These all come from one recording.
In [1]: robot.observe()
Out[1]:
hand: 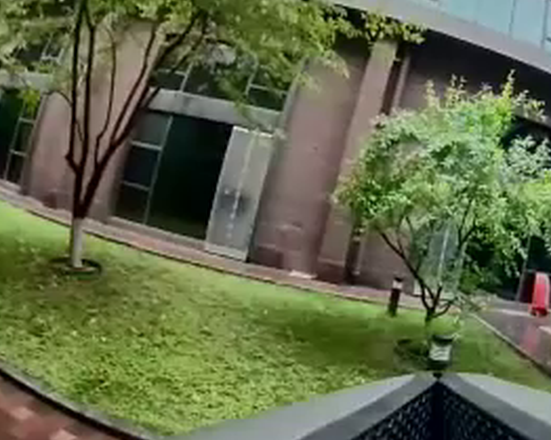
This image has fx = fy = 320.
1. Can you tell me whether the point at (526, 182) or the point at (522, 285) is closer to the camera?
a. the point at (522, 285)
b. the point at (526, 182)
b.
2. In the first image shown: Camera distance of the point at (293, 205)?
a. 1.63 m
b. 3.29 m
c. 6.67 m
c.
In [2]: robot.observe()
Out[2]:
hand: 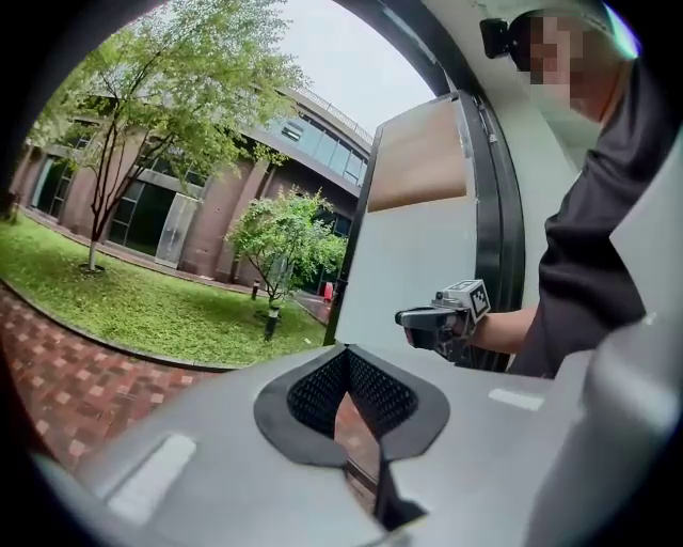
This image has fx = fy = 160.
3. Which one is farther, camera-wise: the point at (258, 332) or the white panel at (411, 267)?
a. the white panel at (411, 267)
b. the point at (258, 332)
b.
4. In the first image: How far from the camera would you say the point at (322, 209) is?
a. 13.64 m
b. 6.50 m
b.
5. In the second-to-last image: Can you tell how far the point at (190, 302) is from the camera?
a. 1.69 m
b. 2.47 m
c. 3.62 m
c.
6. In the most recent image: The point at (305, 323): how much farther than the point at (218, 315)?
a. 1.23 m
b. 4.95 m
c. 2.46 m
a.
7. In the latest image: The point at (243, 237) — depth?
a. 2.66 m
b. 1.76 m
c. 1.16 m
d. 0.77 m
a.
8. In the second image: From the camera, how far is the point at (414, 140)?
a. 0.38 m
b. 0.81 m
b.
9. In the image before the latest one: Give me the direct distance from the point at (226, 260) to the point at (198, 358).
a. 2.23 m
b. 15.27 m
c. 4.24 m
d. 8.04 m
c.
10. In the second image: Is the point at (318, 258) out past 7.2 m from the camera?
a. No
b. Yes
a.
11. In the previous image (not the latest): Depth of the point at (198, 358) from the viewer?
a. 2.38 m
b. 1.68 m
a.
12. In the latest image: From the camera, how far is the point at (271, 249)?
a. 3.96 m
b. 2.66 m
b.
